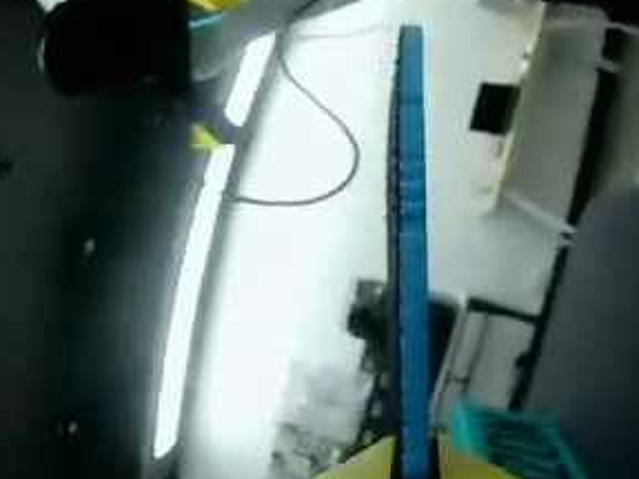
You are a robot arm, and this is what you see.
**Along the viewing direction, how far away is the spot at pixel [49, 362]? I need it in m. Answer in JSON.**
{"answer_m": 2.89}

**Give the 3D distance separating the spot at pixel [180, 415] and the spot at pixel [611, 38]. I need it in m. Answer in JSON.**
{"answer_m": 4.53}

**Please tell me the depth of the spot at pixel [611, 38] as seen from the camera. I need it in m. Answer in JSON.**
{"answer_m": 2.78}

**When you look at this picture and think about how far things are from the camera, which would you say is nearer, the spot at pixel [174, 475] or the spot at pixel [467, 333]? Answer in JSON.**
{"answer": "spot at pixel [467, 333]"}

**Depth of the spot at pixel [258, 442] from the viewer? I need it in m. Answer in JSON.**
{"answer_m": 3.41}

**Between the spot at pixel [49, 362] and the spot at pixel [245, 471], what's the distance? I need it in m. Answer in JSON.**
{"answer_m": 1.75}

